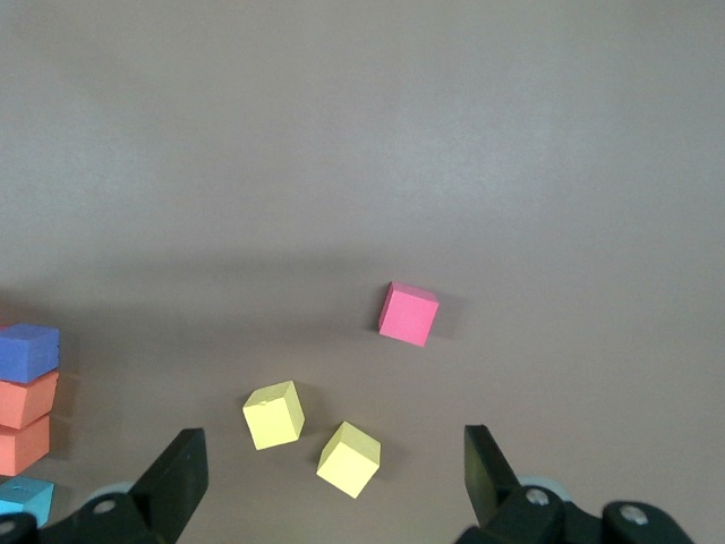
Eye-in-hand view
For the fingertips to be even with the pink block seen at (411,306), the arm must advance 38 cm.
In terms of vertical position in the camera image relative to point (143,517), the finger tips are further up.
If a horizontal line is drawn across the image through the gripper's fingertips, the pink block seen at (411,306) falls above it.
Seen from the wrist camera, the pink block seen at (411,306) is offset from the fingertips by 7 cm right.
